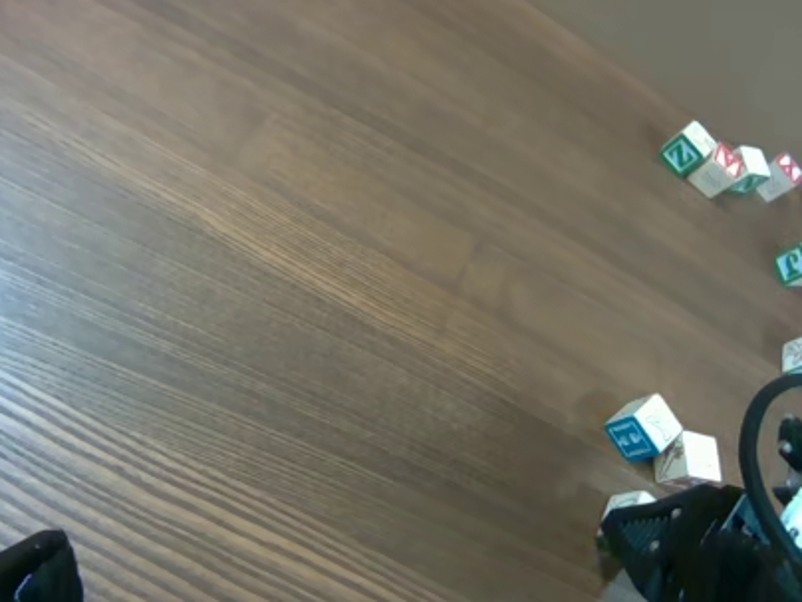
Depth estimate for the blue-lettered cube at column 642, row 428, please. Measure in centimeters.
40.4 cm or so.

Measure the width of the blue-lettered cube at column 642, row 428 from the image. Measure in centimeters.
About 4.0 cm across.

